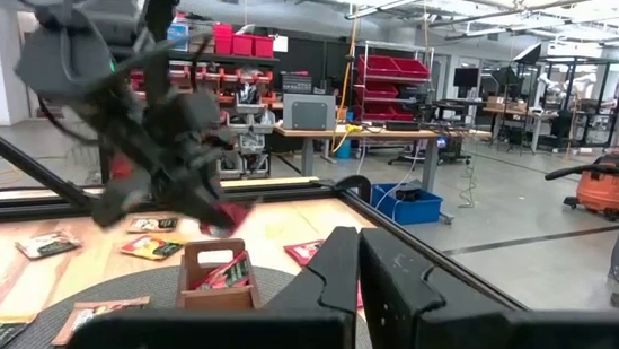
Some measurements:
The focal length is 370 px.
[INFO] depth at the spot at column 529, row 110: 484.0 centimetres
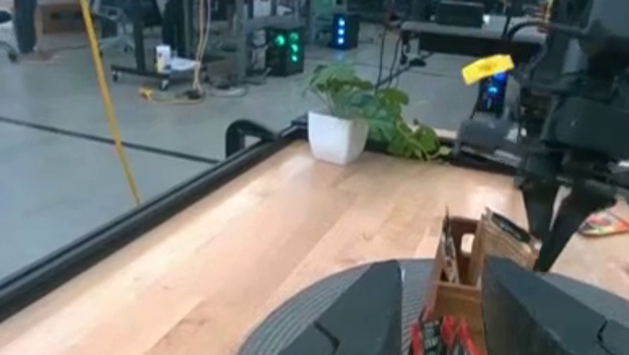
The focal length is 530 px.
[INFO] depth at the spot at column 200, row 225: 55.8 centimetres
